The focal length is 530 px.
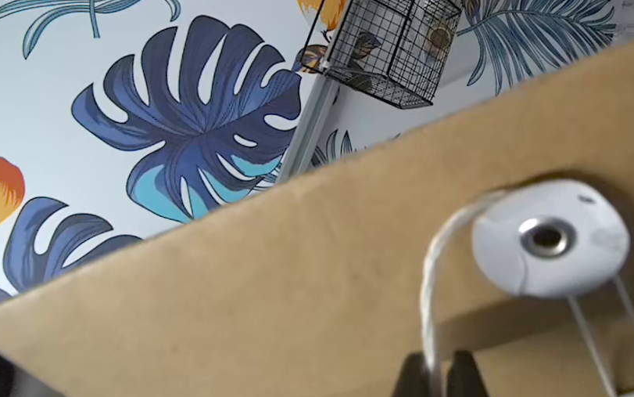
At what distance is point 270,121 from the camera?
0.724 meters

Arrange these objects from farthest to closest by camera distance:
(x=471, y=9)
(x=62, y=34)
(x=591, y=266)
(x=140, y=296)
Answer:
(x=471, y=9) → (x=62, y=34) → (x=140, y=296) → (x=591, y=266)

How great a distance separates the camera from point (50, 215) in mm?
705

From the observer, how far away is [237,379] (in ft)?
0.431

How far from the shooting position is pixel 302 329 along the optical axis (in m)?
0.114

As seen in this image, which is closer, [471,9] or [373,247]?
[373,247]

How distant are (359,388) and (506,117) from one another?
3.00 inches

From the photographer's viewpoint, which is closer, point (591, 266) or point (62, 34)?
point (591, 266)

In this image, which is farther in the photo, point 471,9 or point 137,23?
point 471,9

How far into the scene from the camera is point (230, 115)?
71.8 cm

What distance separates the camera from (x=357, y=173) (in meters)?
0.083

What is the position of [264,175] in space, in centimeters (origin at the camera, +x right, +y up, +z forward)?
(-6.2, 3.4, 73.0)

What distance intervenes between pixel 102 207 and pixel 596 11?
2.524 ft

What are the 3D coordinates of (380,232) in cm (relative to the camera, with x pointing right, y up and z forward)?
(1.1, -0.5, 9.1)

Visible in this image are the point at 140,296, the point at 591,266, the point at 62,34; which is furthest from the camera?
the point at 62,34

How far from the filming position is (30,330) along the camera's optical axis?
0.135 m

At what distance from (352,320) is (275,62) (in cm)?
64.2

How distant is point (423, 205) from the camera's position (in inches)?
3.30

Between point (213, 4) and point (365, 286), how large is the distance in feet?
2.185

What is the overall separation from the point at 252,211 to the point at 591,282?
57mm

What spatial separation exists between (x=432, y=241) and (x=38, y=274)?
70.1 cm

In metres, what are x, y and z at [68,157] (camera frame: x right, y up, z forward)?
(-0.278, 0.054, 0.701)

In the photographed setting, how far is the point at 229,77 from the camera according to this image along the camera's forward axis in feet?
2.337
